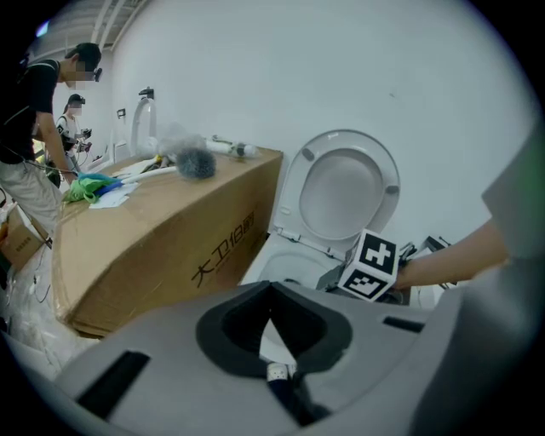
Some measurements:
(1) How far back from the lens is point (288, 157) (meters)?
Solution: 0.59 m
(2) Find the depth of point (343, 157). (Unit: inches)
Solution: 12 in
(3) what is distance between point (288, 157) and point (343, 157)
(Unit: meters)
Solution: 0.32 m
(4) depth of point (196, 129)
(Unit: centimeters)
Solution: 68 cm
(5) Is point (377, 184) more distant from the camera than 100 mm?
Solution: yep
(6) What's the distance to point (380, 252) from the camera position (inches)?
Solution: 6 in
